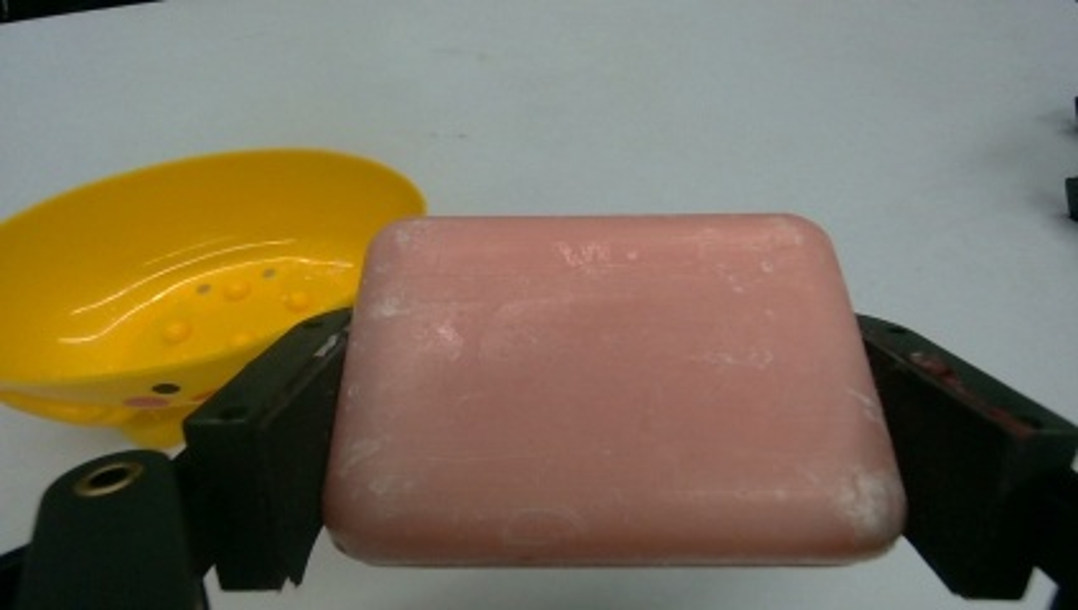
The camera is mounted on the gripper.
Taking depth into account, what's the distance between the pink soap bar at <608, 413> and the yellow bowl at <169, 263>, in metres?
0.164 metres

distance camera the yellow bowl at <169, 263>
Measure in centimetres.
17.3 centimetres

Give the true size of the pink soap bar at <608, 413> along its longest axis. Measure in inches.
2.8 inches

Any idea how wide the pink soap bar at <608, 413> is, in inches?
1.9 inches

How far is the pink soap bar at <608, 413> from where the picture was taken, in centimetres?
7.0 centimetres

